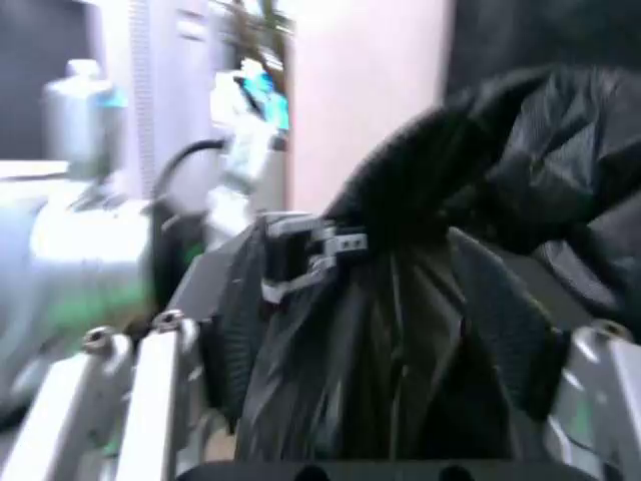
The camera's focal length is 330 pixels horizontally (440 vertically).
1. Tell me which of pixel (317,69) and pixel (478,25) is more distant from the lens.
pixel (317,69)
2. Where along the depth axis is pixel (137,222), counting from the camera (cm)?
21.8 cm
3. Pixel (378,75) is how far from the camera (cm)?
64.3 cm
